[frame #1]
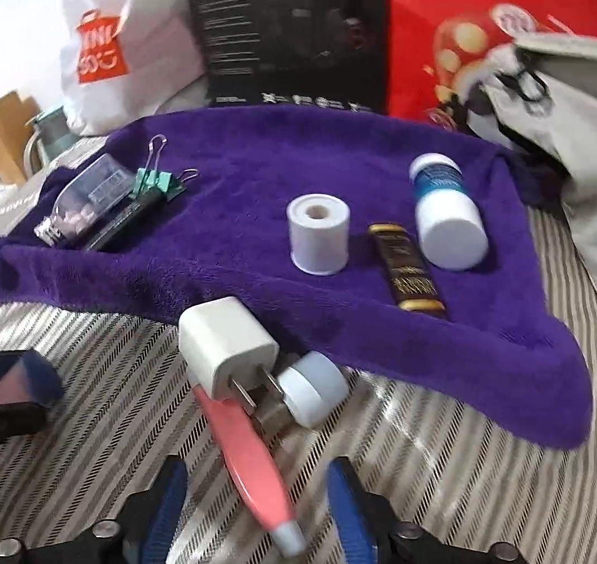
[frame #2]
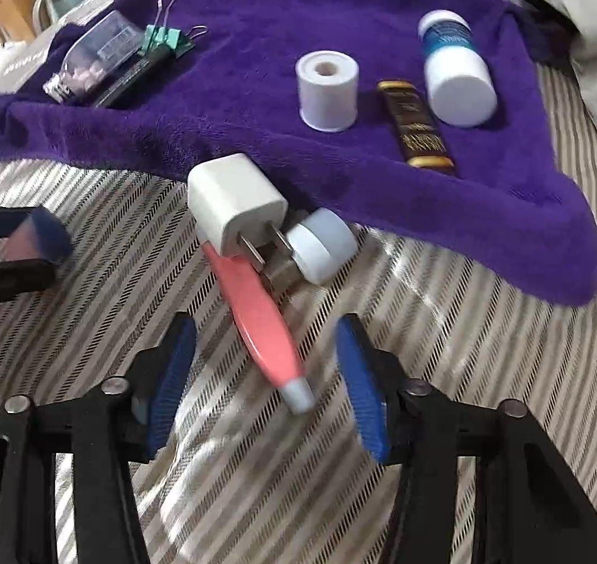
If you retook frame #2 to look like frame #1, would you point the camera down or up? up
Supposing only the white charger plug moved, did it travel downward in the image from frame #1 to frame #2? no
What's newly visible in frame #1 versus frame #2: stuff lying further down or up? up
